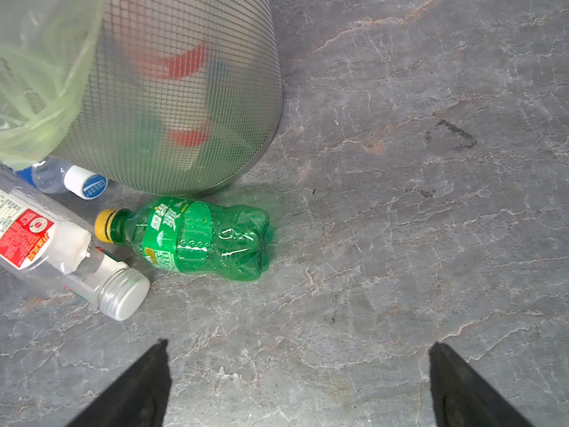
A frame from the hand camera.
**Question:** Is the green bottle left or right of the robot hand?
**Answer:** left

